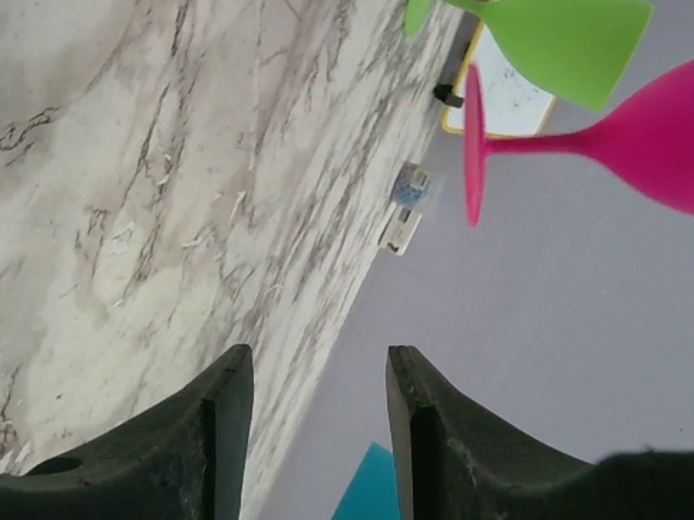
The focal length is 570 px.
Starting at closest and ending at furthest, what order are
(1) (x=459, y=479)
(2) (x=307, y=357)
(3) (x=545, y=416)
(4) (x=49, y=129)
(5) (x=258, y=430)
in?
(1) (x=459, y=479) < (4) (x=49, y=129) < (5) (x=258, y=430) < (2) (x=307, y=357) < (3) (x=545, y=416)

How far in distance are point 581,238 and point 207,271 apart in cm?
65.7

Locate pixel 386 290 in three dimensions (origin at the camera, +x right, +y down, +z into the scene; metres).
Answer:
(0.060, 0.046, 0.857)

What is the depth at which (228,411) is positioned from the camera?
4.23 inches

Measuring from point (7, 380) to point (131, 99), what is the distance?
0.10 metres

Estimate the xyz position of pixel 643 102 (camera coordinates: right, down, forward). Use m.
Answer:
(0.130, -0.069, 0.248)

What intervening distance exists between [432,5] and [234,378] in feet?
1.55

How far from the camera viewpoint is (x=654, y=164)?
244 millimetres

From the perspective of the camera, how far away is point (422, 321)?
2.767ft

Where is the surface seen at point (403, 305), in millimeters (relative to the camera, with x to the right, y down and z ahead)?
(85, 70, 850)

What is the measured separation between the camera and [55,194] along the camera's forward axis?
0.17 metres

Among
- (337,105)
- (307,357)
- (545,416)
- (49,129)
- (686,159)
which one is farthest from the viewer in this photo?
(545,416)

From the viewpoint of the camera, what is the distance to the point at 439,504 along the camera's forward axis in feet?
0.25

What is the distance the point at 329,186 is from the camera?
0.45 metres

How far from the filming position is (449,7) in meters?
0.59

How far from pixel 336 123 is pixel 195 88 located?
0.19 meters

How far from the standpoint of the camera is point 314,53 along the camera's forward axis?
315mm

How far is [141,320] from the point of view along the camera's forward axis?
258 millimetres

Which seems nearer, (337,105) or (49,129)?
(49,129)

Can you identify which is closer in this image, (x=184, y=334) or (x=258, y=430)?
(x=184, y=334)

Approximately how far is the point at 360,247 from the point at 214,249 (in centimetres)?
40.4

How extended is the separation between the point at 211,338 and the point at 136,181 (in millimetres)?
160

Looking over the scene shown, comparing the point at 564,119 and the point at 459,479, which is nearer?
the point at 459,479
